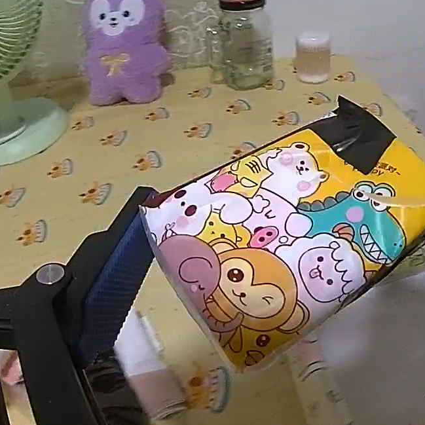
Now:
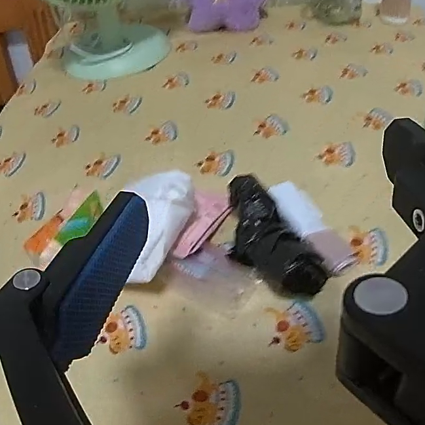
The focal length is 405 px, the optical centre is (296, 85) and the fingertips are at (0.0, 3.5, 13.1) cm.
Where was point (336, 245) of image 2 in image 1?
[167, 387]
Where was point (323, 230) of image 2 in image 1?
[156, 370]
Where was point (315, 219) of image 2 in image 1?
[150, 357]
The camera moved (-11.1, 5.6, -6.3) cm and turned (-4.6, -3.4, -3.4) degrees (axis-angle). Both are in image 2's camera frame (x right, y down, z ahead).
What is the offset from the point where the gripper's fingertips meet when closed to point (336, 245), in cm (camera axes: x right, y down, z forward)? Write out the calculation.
Match in image 1: (167, 387)
Lens distortion: too large to triangulate
Depth ≈ 27.5 cm
Right of the camera ≈ 2.9 cm
Down from the camera ≈ 11.6 cm
From the fingertips = (right, down, depth) − fingertips = (2.9, 11.6, 27.5) − (0.0, 3.5, 13.1) = (2.9, 8.1, 14.4) cm
Would the fingertips close on that exact spot? no
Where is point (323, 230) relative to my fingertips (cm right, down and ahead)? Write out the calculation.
Match in image 1: (156, 370)
Lens distortion: too large to triangulate
Depth ≈ 28.7 cm
Right of the camera ≈ 2.0 cm
Down from the camera ≈ 10.8 cm
From the fingertips = (right, down, depth) − fingertips = (2.0, 10.8, 28.7) − (0.0, 3.5, 13.1) = (2.0, 7.3, 15.6) cm
Would the fingertips close on that exact spot? no
